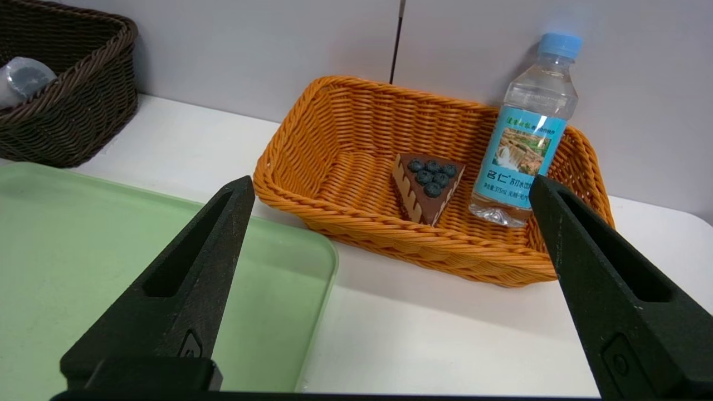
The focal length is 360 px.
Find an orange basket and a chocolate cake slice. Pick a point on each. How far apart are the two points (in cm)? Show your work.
Orange basket: at (357, 120), depth ≈ 41.8 cm
Chocolate cake slice: at (426, 176), depth ≈ 34.0 cm
Offset in the image plane ≈ 9.6 cm
Depth offset = 41.8 - 34.0 = 7.8 cm
Straight-line distance = √(offset in the image plane² + depth offset²) = √(9.6² + 7.8²) = 12.4 cm
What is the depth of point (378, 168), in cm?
41.9
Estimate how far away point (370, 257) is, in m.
0.352
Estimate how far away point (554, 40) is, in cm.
30.6
